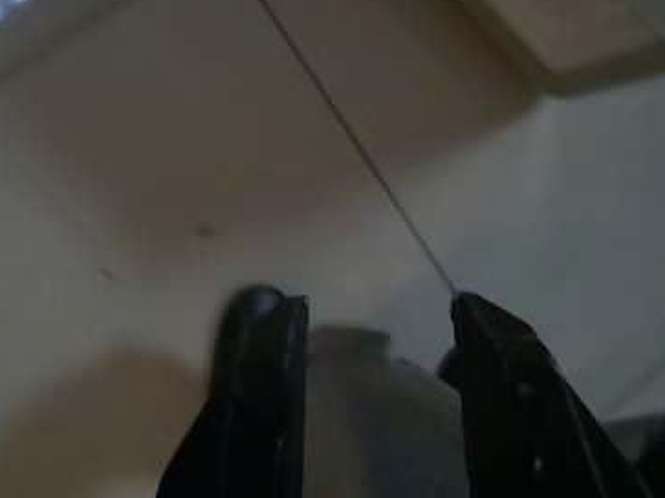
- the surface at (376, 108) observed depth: 0.652 m
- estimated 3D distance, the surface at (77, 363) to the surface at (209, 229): 0.153 m
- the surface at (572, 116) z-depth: 0.696 m
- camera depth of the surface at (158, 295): 0.622 m
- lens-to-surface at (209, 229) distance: 0.628 m
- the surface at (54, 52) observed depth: 0.597 m
